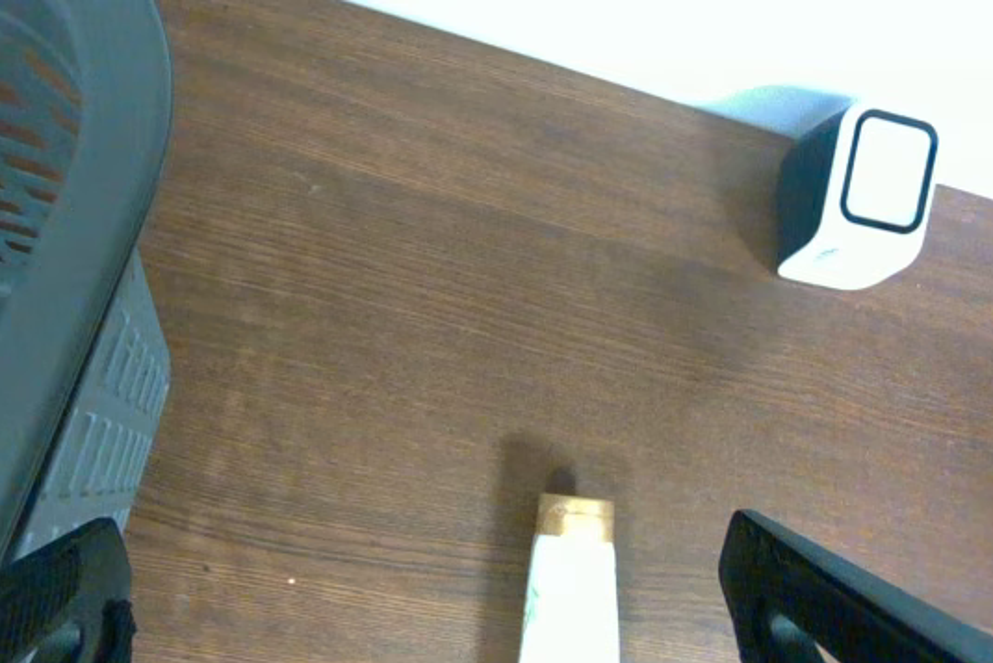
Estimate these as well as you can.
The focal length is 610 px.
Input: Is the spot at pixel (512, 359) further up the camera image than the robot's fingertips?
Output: Yes.
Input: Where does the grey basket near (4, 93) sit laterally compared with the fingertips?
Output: 5.7 inches to the left.
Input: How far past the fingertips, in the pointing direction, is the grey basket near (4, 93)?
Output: Approximately 5.8 inches.
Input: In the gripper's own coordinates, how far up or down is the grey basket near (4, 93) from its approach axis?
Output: 2.2 inches up.
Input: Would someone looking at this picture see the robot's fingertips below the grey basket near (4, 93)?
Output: Yes.
